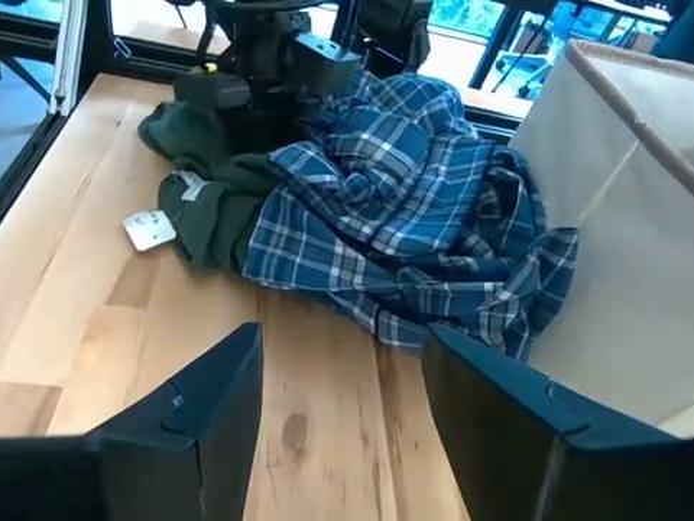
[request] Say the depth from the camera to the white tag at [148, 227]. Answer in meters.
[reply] 0.424 meters.
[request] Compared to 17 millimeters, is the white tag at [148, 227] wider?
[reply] Yes.
